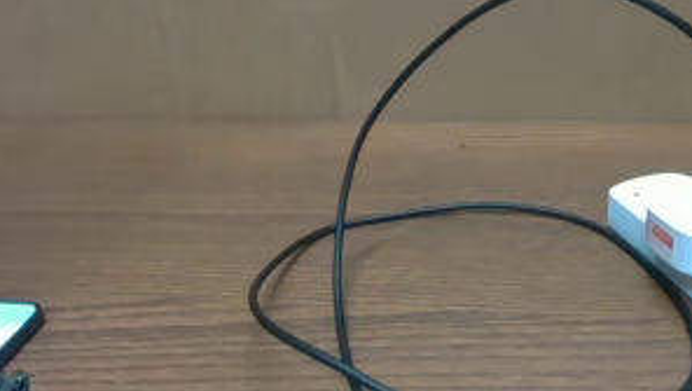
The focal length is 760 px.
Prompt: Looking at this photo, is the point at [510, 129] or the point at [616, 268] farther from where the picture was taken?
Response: the point at [510, 129]

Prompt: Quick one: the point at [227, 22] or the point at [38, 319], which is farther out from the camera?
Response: the point at [227, 22]

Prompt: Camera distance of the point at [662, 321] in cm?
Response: 37.9cm

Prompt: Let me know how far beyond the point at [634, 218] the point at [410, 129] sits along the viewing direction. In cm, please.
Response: 20.5cm

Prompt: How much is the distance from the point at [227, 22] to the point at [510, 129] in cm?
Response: 25.1cm

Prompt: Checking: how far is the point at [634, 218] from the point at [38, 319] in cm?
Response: 33.6cm

